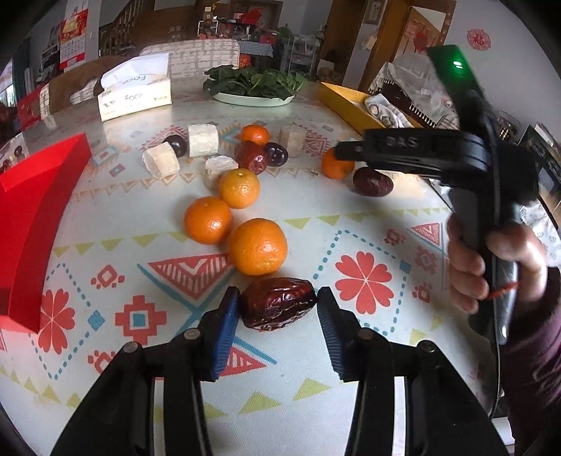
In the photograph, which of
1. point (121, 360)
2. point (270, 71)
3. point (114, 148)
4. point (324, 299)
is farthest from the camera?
point (270, 71)

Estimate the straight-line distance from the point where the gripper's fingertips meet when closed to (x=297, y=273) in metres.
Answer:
0.02

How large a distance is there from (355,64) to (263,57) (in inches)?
48.97

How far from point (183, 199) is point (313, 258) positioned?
0.389 feet

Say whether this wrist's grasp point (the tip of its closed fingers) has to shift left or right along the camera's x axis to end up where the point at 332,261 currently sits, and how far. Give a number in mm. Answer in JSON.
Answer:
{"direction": "right", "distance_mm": 40}

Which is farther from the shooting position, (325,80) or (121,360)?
(325,80)

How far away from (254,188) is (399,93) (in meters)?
1.70

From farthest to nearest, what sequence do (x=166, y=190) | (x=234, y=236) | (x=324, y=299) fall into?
(x=166, y=190)
(x=234, y=236)
(x=324, y=299)

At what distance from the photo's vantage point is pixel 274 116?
0.31 meters

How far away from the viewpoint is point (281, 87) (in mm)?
316

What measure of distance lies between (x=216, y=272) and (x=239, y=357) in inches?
2.26

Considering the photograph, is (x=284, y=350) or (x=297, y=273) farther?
(x=297, y=273)

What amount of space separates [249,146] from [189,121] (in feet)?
0.52

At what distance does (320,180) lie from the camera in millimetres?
220

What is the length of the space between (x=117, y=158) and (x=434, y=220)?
1.326 ft

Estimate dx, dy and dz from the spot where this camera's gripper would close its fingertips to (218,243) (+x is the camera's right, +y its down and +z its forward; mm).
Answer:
(-43, -30, 21)

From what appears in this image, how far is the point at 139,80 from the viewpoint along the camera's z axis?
239 mm

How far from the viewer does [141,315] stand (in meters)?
0.11

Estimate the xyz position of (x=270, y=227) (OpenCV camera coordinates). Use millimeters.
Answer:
(-5, -5, 124)

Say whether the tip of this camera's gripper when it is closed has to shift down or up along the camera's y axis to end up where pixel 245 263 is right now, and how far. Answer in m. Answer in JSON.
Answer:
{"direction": "up", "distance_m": 0.020}

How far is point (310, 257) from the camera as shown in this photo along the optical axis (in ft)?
0.52

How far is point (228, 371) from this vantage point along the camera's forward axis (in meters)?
0.10

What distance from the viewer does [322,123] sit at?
32.7 centimetres

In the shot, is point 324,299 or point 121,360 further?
point 324,299

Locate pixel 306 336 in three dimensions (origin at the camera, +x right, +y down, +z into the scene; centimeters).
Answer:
(1.6, 6.1, 12.1)

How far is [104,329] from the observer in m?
0.09

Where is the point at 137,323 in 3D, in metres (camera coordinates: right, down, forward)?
(-0.087, 0.054, 0.104)
